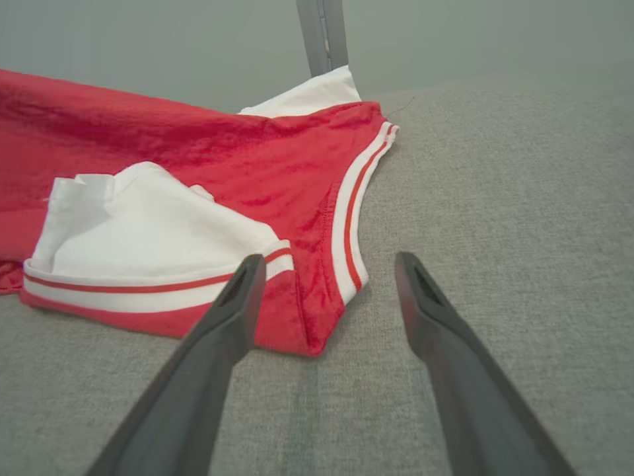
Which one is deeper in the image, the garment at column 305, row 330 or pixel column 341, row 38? My answer is pixel column 341, row 38.
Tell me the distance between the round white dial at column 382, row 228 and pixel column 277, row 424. I'd need a view that shows the round white dial, and this one doesn't.
